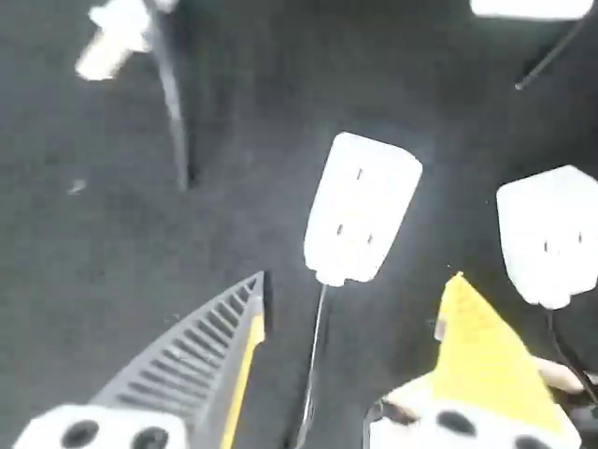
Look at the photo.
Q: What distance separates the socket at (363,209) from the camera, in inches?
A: 5.5 inches
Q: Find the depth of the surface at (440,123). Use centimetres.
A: 15.4 centimetres
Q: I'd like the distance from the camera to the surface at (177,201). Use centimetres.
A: 16.8 centimetres
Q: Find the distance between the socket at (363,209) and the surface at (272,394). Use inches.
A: 4.8 inches
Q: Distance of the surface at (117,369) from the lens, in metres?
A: 0.206 metres
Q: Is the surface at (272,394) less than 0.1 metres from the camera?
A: no
